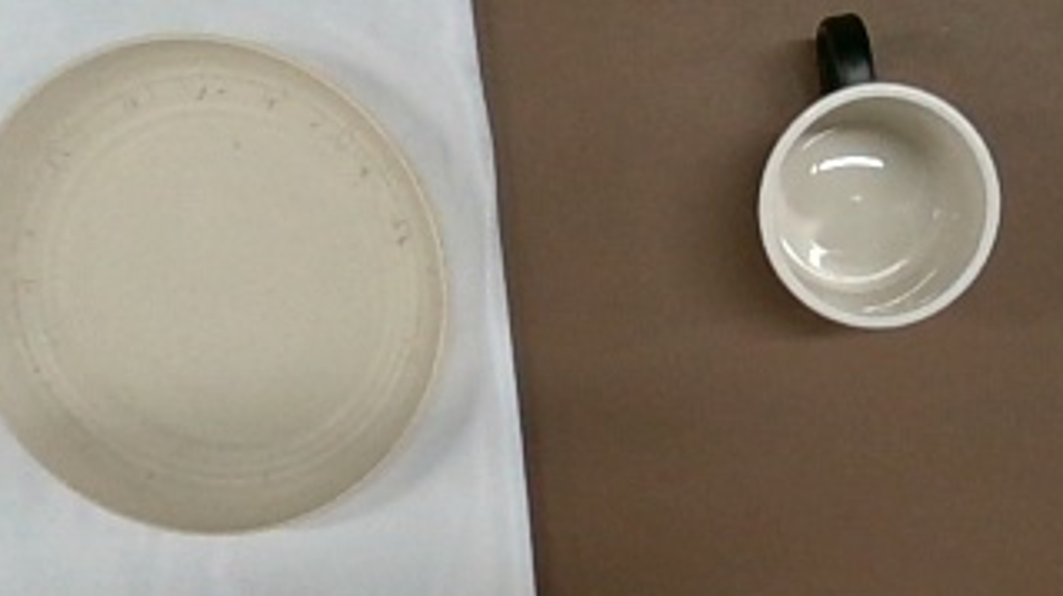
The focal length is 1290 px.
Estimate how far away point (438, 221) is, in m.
0.595
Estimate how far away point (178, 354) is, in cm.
60.7
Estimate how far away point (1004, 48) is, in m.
0.577
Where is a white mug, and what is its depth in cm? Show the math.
Position in the image: (881, 201)
Endpoints: (836, 317), (924, 90)
Apparent size = √((924 − 836)² + (317 − 90)²) = 243 px
Physical size ≈ 10.7 cm
Distance from the camera = focal length × physical size ÷ apparent size = 1290 × 10.7 ÷ 243 = 56.8 cm
